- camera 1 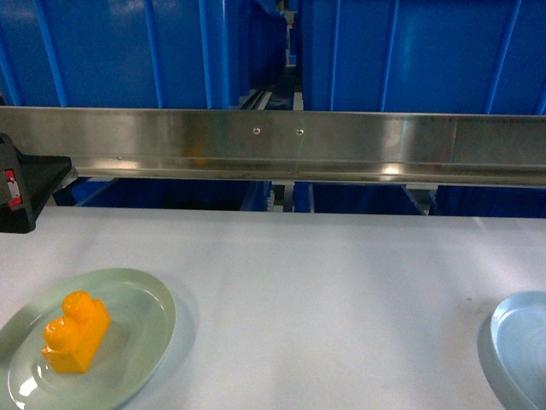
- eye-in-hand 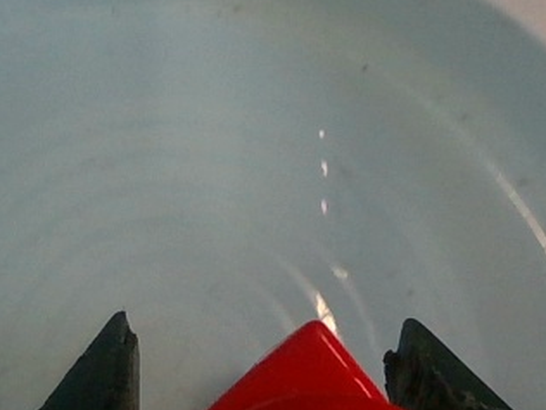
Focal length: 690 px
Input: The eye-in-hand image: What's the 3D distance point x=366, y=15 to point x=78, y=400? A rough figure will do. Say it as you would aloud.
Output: ninety-nine millimetres
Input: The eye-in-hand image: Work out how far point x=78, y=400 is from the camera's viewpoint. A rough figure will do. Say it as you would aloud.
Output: seventy-eight millimetres
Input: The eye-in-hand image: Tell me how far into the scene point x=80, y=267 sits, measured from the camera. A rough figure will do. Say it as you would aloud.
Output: one hundred twenty-two millimetres
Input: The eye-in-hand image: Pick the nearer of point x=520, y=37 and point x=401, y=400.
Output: point x=401, y=400
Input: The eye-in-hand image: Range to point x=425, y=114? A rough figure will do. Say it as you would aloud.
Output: one hundred forty-two millimetres
